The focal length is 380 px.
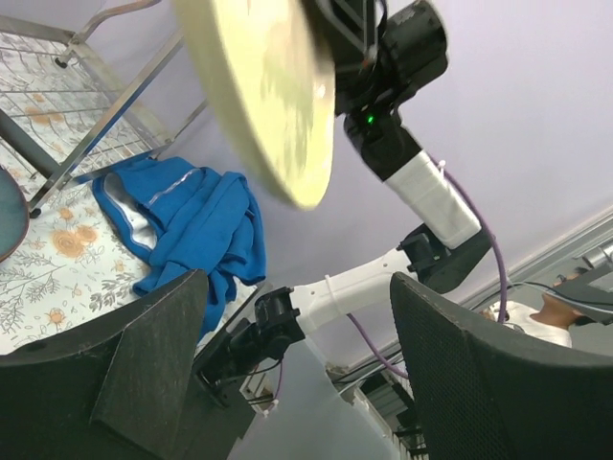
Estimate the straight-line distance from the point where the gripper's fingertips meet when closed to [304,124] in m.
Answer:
0.09

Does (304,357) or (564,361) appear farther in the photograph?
(304,357)

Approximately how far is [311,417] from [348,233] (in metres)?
0.39

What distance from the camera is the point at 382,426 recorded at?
3.062 feet

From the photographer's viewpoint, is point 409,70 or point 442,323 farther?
point 409,70

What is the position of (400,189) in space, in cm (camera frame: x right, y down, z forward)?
(12.1, -5.2, 44.5)

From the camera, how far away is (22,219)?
0.42 m

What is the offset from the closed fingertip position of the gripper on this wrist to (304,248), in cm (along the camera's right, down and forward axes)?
(1.3, 1.7, 73.4)

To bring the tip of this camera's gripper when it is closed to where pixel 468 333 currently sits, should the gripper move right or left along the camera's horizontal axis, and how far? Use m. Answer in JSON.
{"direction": "right", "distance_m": 0.039}

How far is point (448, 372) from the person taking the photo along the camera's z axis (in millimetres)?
89

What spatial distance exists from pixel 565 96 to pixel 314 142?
29.01 inches

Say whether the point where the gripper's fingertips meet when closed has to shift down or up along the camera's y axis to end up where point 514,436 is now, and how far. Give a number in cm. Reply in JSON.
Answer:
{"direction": "down", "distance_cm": 1.7}

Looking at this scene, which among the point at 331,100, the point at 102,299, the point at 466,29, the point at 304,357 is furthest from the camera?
the point at 304,357

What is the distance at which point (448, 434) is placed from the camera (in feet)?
0.29

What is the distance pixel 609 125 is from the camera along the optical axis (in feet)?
2.33

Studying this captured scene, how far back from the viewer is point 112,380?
3.02 inches

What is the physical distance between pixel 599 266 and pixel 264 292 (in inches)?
27.54

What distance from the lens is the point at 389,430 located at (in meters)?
0.95

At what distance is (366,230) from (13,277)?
64.3 centimetres

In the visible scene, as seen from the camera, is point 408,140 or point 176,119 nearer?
point 408,140

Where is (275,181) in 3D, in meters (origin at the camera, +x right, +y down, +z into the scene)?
(-0.009, -0.019, 0.140)

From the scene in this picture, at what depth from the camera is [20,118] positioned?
0.58 metres

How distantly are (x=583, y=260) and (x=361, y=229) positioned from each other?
1.487 feet

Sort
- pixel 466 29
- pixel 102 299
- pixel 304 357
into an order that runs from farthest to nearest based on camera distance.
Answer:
pixel 304 357 → pixel 466 29 → pixel 102 299

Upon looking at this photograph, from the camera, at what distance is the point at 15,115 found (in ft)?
1.89

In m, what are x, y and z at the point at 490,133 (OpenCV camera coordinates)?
(0.387, -0.201, 0.750)

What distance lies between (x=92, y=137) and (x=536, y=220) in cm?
81.3
